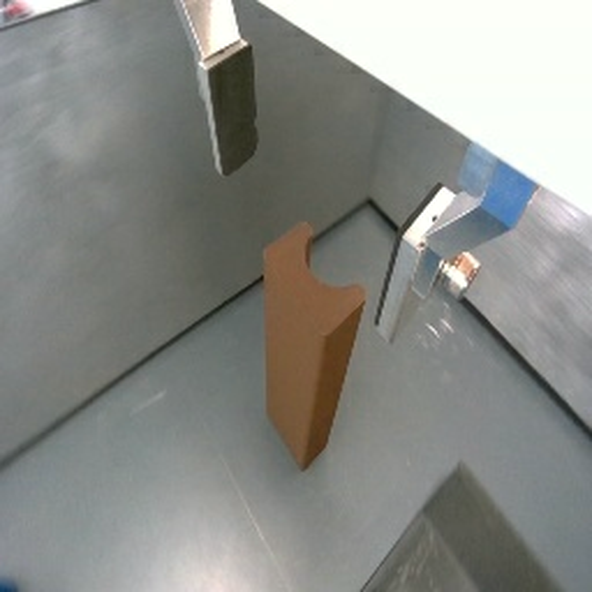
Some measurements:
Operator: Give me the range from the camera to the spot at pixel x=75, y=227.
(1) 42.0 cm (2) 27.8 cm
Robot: (2)
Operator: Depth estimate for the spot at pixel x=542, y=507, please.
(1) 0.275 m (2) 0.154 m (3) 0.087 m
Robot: (1)
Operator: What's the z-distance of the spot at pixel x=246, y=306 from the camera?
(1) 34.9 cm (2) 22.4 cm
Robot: (1)
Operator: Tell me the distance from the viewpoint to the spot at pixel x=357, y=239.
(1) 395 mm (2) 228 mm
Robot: (1)
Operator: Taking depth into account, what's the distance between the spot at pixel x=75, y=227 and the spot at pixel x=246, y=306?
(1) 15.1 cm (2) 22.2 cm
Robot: (1)
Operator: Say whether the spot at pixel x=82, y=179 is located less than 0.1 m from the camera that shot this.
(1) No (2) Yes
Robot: (1)
